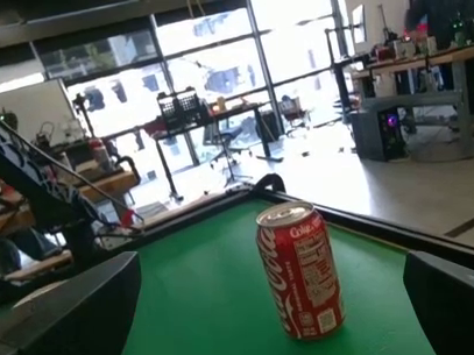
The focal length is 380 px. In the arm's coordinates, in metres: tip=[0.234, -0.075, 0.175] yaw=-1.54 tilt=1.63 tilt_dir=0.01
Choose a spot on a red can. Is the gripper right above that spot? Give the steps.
Red can: pixel (301, 286)
Going straight down, the gripper lands: below the picture
Offset right in the picture ≈ 0.005 m
Offset up in the picture ≈ 0.191 m
Picture right, in the arm's axes = (cos(yaw), sin(yaw)) = (cos(-1.54), sin(-1.54)) = (0.031, -1.000)
Picture up, in the arm's axes = (-sin(yaw), cos(yaw)) = (1.000, 0.031)
Move = offset right × picture right + offset up × picture up = 0.005 × (0.031, -1.000) + 0.191 × (1.000, 0.031) = (0.191, 0.001) m
Goal = tip + move = (0.234, -0.075) + (0.191, 0.001) = (0.425, -0.074) m
Length of the move = √(0.191² + 0.001²) = 0.191 m
Lined up (within 0.02 m)? 0.191 ≥ 0.02, so no
